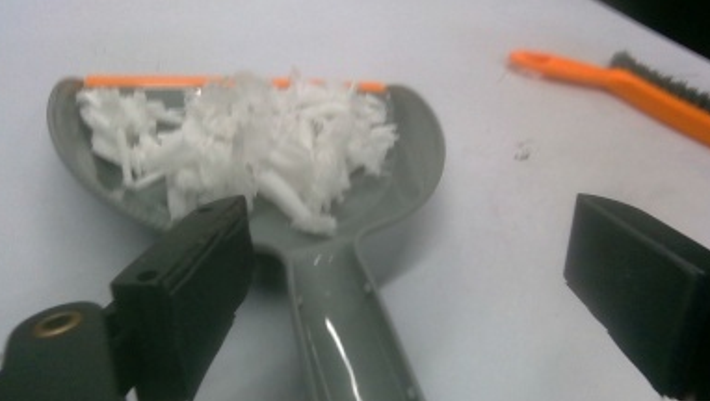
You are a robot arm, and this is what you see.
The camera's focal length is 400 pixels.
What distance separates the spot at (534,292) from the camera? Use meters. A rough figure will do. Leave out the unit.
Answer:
0.19
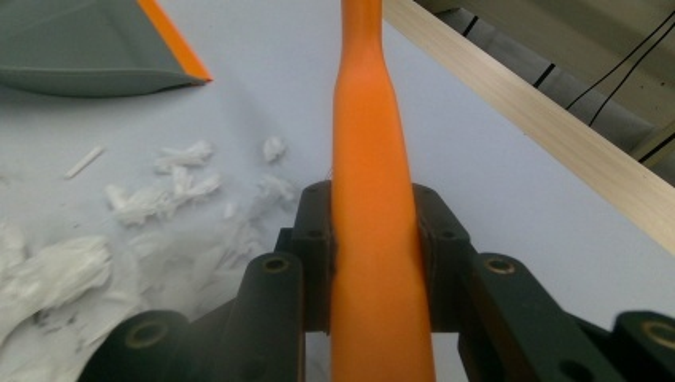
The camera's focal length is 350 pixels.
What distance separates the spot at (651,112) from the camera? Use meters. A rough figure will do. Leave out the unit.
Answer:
1.03
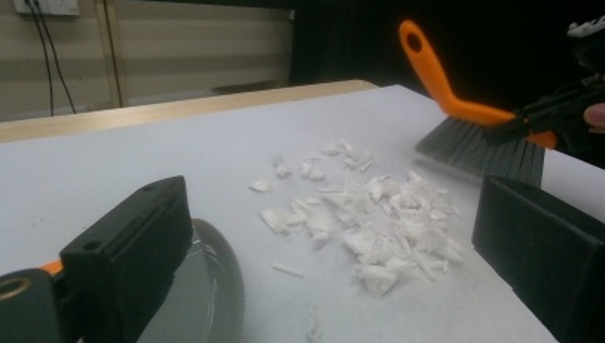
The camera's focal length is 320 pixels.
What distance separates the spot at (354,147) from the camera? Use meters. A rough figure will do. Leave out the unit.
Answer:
0.42
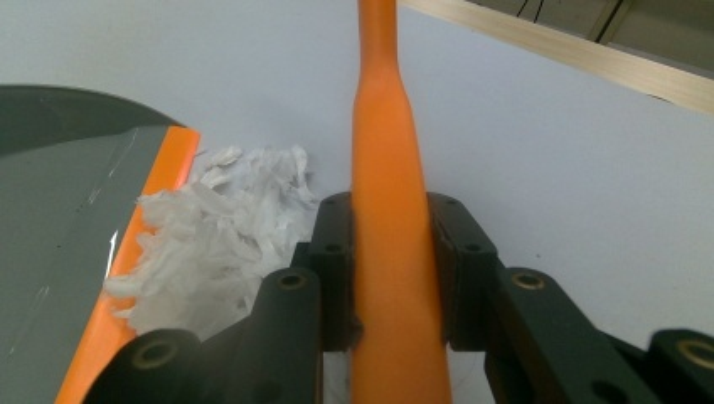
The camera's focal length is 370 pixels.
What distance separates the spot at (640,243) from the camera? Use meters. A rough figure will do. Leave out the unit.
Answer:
0.18
